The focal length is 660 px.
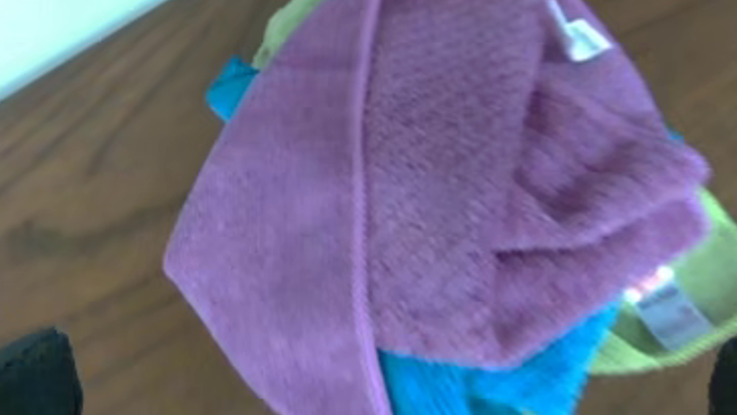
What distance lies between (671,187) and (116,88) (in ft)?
0.819

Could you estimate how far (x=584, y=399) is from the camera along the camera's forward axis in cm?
26.0

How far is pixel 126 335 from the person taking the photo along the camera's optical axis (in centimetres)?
28.8

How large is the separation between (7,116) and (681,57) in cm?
31.9

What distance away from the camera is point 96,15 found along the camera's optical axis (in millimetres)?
327

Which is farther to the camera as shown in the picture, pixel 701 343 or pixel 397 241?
pixel 701 343

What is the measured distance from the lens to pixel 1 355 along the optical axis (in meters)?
0.090

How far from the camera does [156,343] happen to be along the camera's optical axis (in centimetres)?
28.6

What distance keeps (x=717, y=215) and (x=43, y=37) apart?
1.062 feet

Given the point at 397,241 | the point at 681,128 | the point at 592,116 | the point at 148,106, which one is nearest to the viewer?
the point at 397,241

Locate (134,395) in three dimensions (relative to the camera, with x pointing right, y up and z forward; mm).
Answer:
(-96, -77, 281)

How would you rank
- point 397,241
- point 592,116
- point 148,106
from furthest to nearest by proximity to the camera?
point 148,106 > point 592,116 > point 397,241

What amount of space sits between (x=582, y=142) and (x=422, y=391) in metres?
0.105

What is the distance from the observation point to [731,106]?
279 millimetres

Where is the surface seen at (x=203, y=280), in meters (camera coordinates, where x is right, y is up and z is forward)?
(-0.060, -0.026, 0.245)

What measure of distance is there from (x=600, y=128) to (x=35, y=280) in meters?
0.248

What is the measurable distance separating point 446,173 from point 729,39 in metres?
0.167

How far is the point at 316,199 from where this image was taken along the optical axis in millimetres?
231

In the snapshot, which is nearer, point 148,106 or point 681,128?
point 681,128

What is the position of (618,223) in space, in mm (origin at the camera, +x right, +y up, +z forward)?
(85, -5, 223)

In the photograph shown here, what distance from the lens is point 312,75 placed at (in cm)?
24.5

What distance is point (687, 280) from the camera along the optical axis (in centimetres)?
25.9

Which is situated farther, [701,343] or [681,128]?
[681,128]
